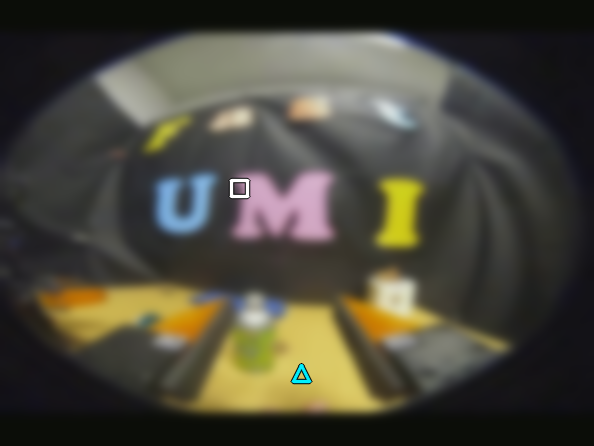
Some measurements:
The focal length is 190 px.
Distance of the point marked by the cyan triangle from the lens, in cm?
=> 22.2
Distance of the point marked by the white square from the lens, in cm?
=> 67.4
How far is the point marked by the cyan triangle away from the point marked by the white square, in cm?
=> 67.9
